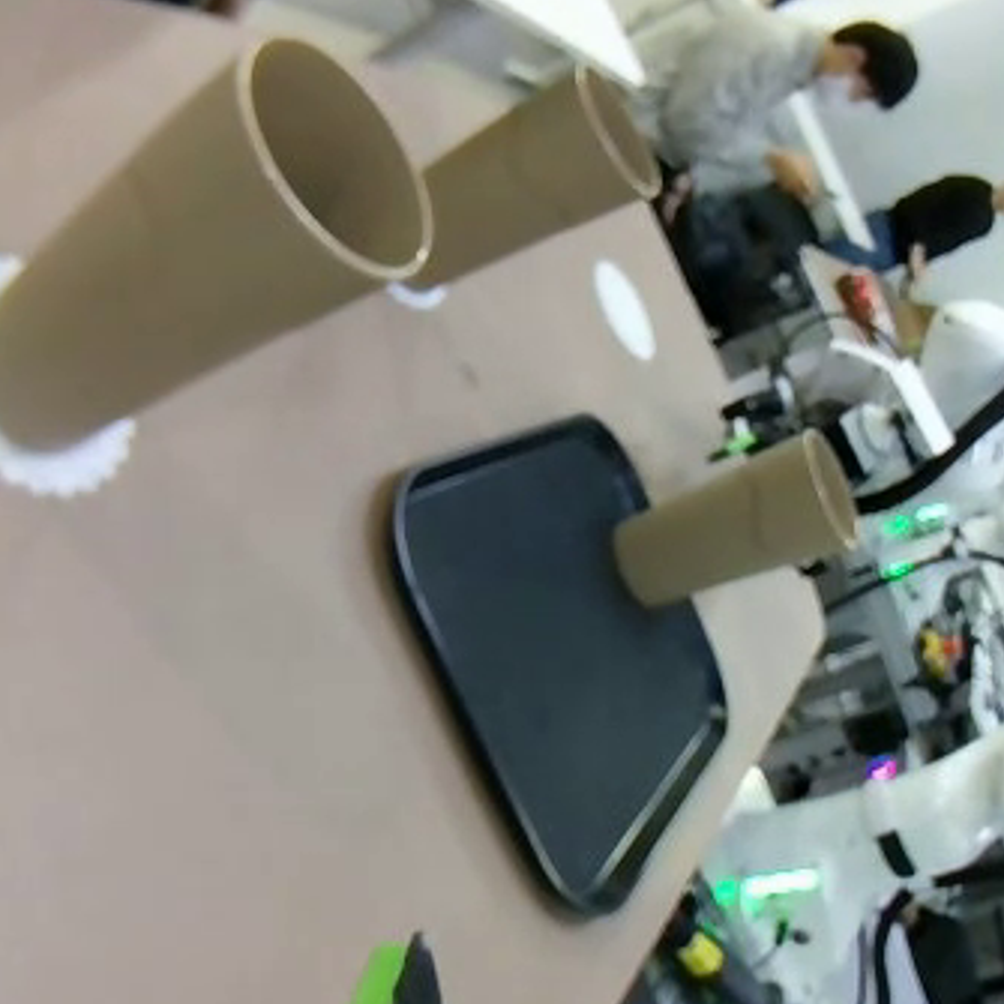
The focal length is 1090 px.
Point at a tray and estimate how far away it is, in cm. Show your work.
Location: (549, 669)
Opposite edges: (483, 451), (653, 848)
Size in the image = √((653 − 483)² + (848 − 451)²) = 432 px
Physical size ≈ 26.1 cm
Distance from the camera = focal length × physical size / size in the image = 1090 × 26.1 / 432 = 65.9 cm
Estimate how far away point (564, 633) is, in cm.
66.2
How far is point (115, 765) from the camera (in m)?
0.343
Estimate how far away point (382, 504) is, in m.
0.543
